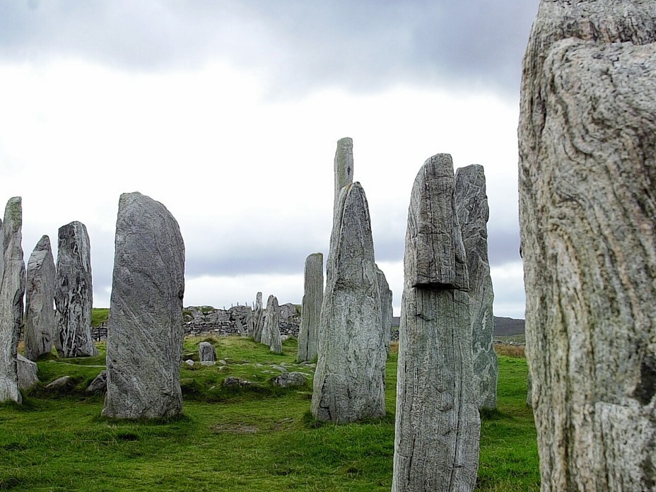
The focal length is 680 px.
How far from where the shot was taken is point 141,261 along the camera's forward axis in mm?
11289

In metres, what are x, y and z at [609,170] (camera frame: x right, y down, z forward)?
(0.89, -0.24, 2.11)

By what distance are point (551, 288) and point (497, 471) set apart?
6443 millimetres

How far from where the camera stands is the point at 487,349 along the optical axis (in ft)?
41.0

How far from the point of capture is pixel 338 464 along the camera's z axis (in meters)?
8.93

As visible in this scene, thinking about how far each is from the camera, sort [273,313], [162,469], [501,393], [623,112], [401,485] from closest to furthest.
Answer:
[623,112] < [401,485] < [162,469] < [501,393] < [273,313]

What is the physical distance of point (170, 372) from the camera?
454 inches

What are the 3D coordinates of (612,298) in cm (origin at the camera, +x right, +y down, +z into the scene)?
(87, 16, 205)

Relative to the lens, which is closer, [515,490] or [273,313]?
[515,490]

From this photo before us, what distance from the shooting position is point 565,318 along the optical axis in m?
2.22

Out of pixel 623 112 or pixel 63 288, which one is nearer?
pixel 623 112

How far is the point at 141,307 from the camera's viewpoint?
11191 millimetres

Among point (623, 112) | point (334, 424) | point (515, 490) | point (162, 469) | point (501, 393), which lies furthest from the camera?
point (501, 393)

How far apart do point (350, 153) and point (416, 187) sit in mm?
9078

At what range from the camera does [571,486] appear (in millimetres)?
2158

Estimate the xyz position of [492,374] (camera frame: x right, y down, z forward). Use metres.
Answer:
(3.07, 2.40, 12.51)

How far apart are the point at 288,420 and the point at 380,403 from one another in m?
1.72

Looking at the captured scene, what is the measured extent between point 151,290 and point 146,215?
4.20 feet

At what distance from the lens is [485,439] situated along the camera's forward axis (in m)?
10.5

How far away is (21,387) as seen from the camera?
14245 mm

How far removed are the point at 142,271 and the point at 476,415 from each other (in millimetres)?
7204

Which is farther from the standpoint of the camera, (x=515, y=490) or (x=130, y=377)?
(x=130, y=377)

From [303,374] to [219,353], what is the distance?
20.3 ft
